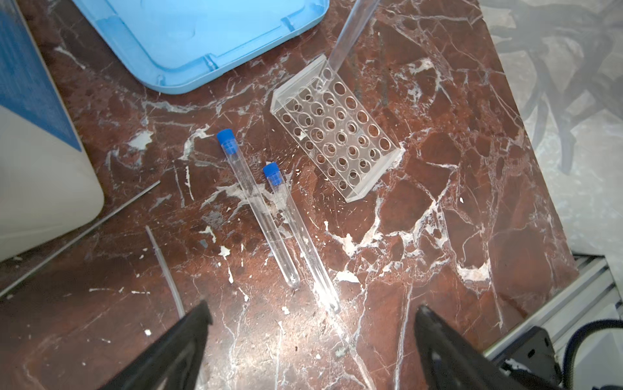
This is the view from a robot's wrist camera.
If a horizontal line sweeps down the photo from its top edge, which would it touch first, the blue-capped test tube at pixel <225, 137> or the blue lid at pixel <178, 42>?
The blue lid
Someone who gets it wrong says the blue-capped test tube at pixel <225, 137> is on which side of the gripper in the camera view, left or right?
Right
